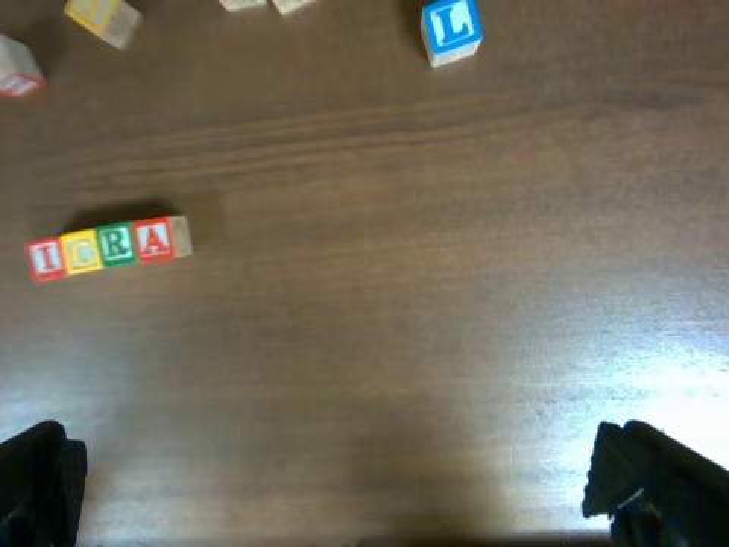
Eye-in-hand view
Prompt: Distance from the spot at pixel (530, 25) to the spot at pixel (409, 85) (millimeters)?
Response: 86

Prompt: How far does the camera sit from the spot at pixel (530, 25) (millimeters)?
Response: 335

Prompt: Let me check the distance from the spot at pixel (670, 309) to the spot at pixel (337, 417). Answer in millimeters.
Response: 246

